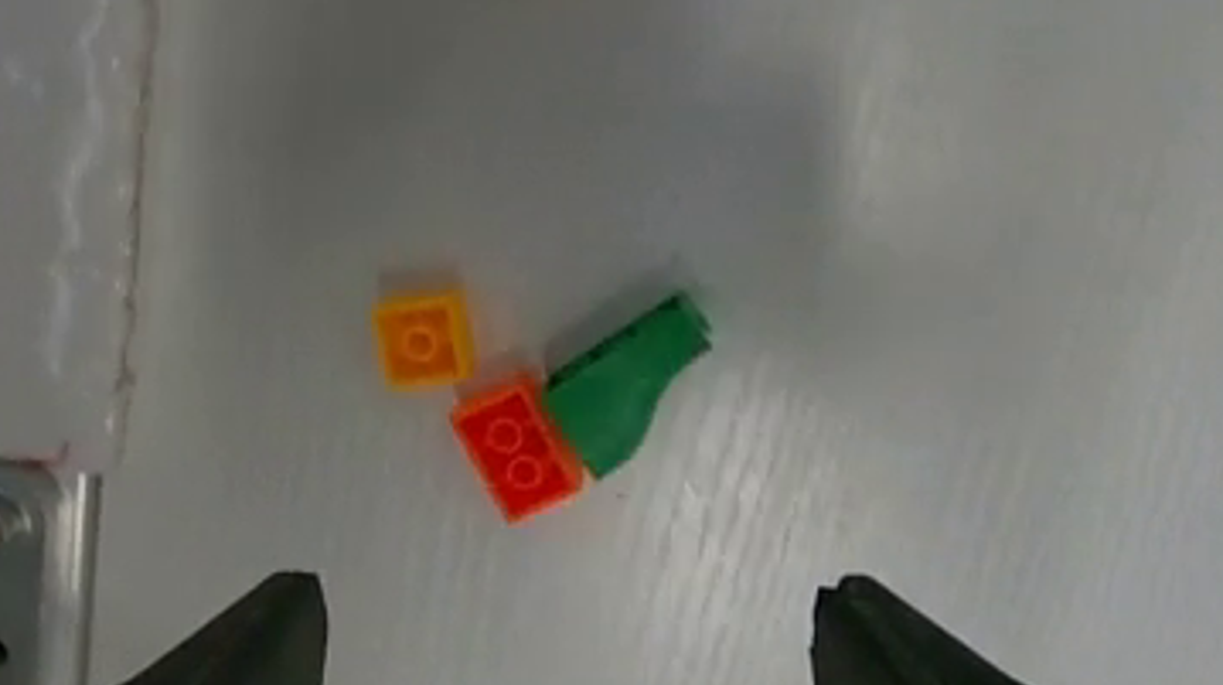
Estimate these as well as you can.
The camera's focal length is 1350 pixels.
If the green lego located at x=604, y=397 shifted slightly right in the frame, would the horizontal distance between the green lego located at x=604, y=397 and the small orange lego located at x=420, y=328 shrink? -> no
Which way could the green lego located at x=604, y=397 slide in the image and risk hitting the small orange lego located at x=420, y=328, right or left? -> left
